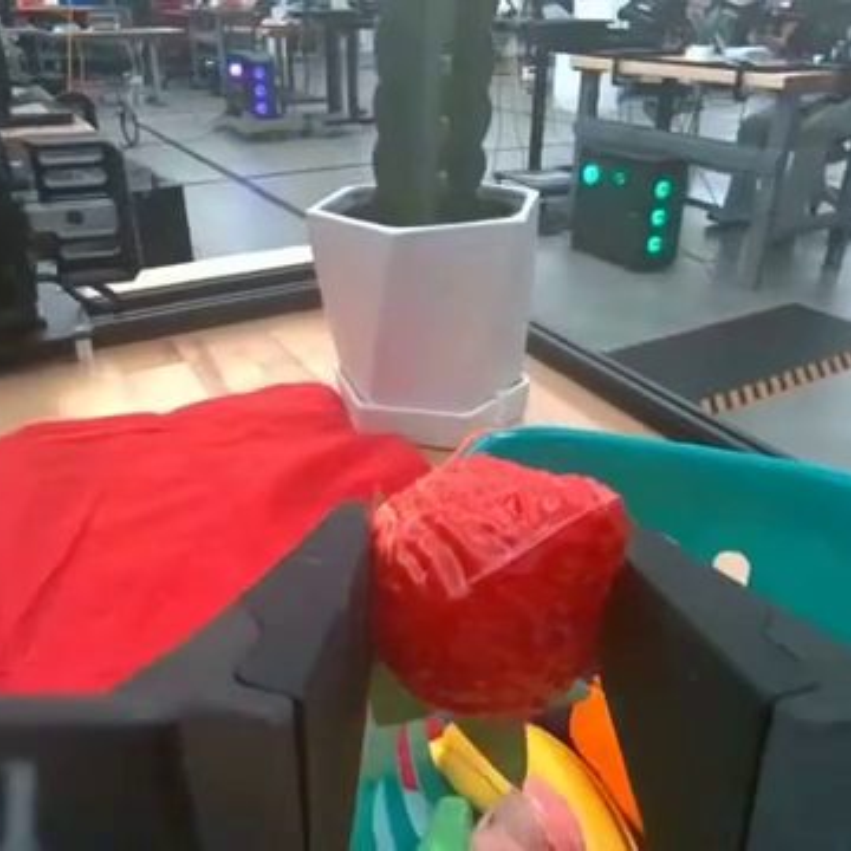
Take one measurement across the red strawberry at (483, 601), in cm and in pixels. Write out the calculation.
Actual size ~ 3.2 cm
Opposite edges: (458, 717), (514, 463)
Size in the image = sqrt((514 - 458)**2 + (717 - 463)**2) = 260 px
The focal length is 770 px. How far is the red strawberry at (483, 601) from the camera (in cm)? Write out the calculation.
Distance from the camera = focal length * actual size / size in the image = 770 * 3.2 / 260 = 9.5 cm
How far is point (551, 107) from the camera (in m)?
4.47
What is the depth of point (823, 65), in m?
3.07
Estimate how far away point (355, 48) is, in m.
5.80
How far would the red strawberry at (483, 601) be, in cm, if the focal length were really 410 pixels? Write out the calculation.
Distance from the camera = focal length * actual size / size in the image = 410 * 3.2 / 260 = 5.0 cm
